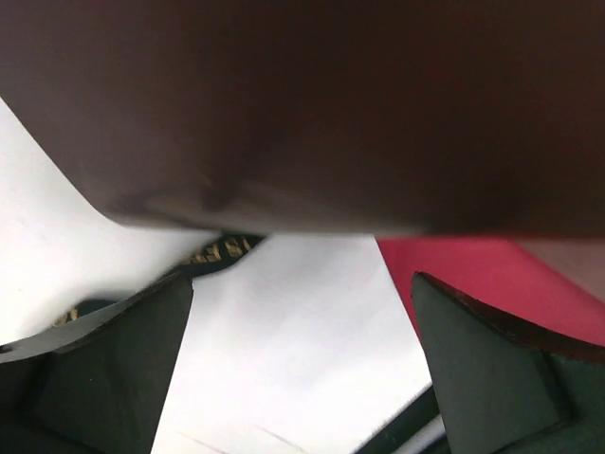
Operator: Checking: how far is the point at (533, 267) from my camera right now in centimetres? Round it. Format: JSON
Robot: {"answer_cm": 17}
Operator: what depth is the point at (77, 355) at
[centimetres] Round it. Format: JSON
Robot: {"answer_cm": 7}
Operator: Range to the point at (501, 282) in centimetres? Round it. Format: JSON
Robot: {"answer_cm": 18}
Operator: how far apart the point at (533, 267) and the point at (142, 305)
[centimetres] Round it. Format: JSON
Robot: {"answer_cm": 17}
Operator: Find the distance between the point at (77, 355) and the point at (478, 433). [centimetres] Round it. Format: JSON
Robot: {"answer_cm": 9}
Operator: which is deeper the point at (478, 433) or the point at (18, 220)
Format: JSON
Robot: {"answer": "point at (18, 220)"}
